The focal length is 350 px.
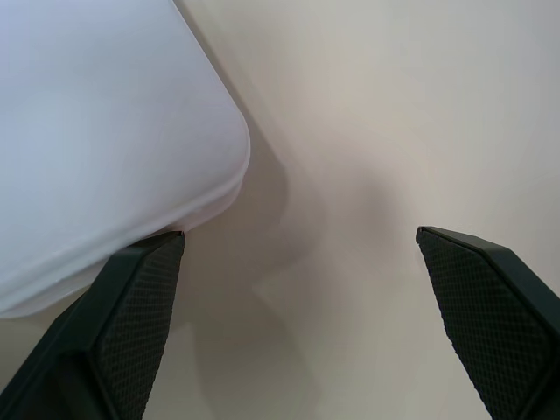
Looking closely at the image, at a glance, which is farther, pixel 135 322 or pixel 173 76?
pixel 173 76

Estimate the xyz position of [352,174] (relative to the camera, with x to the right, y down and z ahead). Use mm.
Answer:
(28, -13, 124)

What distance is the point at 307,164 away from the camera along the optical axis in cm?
12.2

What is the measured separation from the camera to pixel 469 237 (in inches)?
3.18

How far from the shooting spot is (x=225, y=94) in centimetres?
9.6

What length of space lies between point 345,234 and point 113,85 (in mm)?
83

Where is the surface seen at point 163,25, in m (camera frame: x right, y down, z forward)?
(-0.032, -0.053, 0.097)

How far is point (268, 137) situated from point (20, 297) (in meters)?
0.084

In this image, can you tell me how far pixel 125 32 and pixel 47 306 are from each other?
0.076 meters

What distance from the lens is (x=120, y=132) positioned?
8.5cm

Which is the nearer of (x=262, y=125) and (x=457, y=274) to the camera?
(x=457, y=274)

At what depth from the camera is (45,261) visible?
0.076 meters

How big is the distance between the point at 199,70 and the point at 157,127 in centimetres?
2.2

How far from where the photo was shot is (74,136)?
0.083 meters

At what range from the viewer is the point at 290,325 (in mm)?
104

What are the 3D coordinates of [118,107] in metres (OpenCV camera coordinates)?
(-0.040, -0.027, 0.087)

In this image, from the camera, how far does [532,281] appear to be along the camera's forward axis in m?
0.063

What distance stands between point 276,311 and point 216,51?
93 millimetres

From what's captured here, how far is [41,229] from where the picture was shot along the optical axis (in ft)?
0.252

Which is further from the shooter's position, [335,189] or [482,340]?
[335,189]
